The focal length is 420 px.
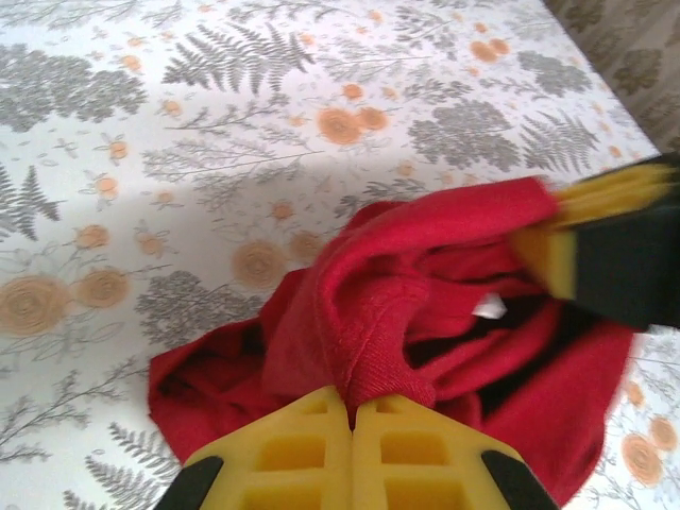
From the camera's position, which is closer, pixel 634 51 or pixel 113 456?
pixel 113 456

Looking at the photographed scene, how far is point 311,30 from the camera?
461 mm

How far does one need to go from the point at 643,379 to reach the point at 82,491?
0.458m

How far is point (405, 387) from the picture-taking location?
0.084 metres

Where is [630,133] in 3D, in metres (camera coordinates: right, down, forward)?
(0.409, -0.174, 0.583)

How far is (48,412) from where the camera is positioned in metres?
0.236

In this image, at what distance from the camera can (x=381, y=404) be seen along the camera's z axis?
0.082 m

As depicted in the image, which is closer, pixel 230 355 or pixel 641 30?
pixel 230 355

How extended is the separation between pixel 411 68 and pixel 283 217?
0.893 ft

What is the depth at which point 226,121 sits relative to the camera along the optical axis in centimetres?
36.7

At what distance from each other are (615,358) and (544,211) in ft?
0.290

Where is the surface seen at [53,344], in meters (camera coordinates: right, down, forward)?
(-0.178, 0.055, 0.251)

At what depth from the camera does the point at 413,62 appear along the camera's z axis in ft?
1.622

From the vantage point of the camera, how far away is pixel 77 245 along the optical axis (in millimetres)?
280

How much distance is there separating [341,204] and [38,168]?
0.756 ft

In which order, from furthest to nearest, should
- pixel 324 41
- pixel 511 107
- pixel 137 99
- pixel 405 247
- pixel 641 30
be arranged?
pixel 641 30, pixel 511 107, pixel 324 41, pixel 137 99, pixel 405 247

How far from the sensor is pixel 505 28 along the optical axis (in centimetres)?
60.2
